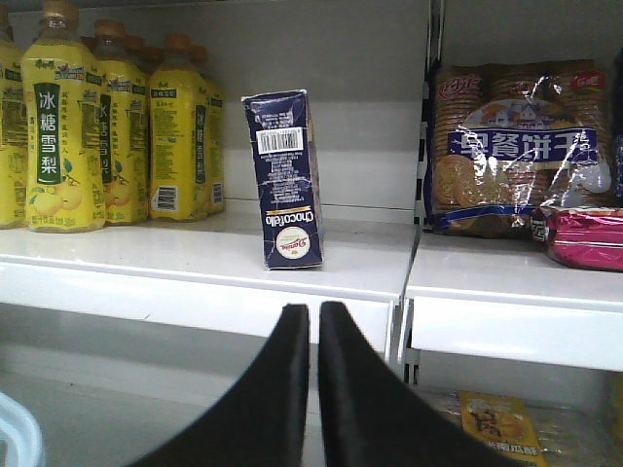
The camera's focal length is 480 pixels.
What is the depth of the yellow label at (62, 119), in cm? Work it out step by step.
Physical size ≈ 17.1 cm
Edges: (61, 43), (65, 231)
Apparent size = sqrt((65 - 61)^2 + (231 - 43)^2) = 188 px
Depth = focal length * physical size / apparent size = 480 * 17.1 / 188 = 43.7 cm
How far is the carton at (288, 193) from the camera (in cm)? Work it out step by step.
Physical size ≈ 11.9 cm
Edges: (274, 93), (299, 266)
Apparent size = sqrt((299 - 274)^2 + (266 - 93)^2) = 175 px
Depth = focal length * physical size / apparent size = 480 * 11.9 / 175 = 32.6 cm
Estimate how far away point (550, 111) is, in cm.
48.7
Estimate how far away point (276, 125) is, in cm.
32.0
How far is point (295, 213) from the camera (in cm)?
32.6
